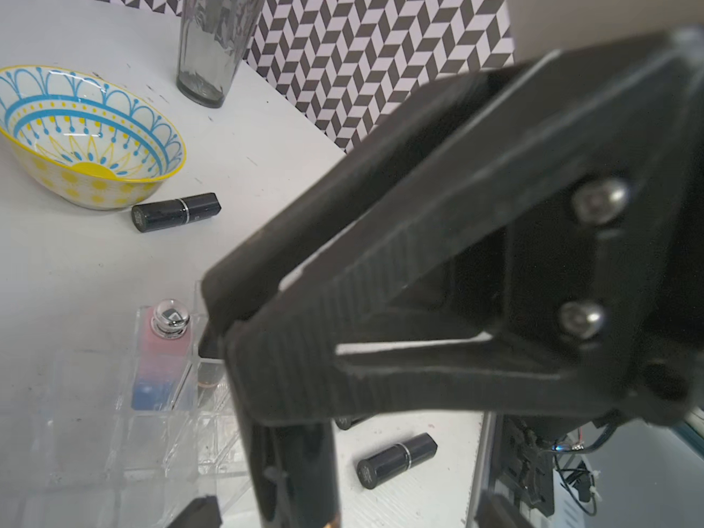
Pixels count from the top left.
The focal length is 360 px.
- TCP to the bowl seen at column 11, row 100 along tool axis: 22 centimetres
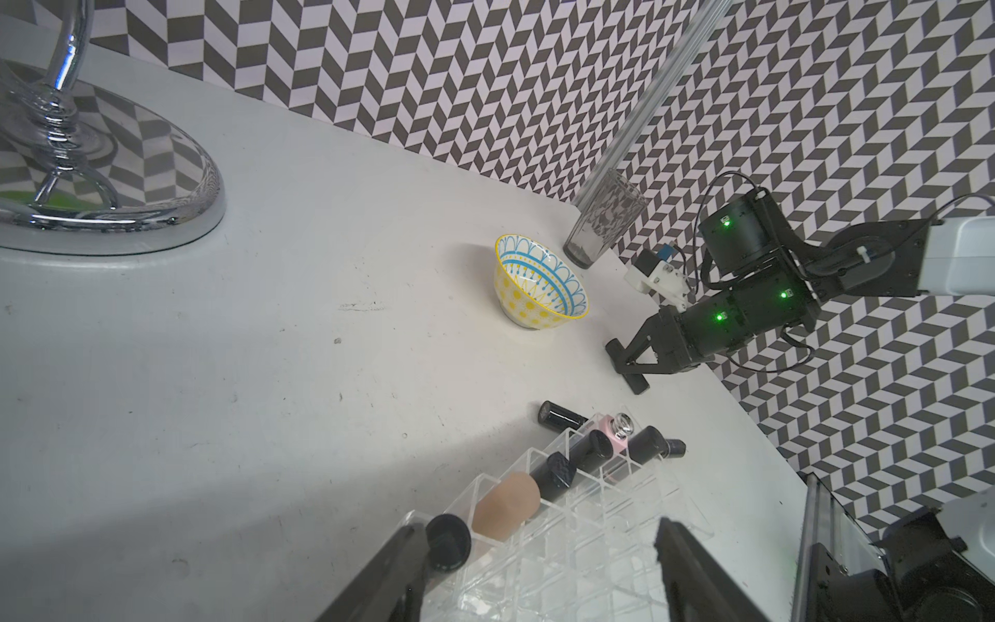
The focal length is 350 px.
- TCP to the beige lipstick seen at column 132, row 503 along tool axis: 4 centimetres
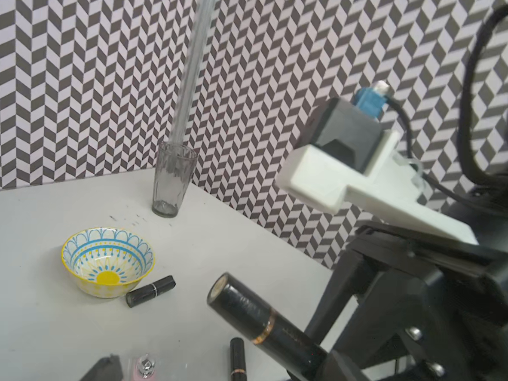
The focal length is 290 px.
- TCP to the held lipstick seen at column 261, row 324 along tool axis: 3 centimetres
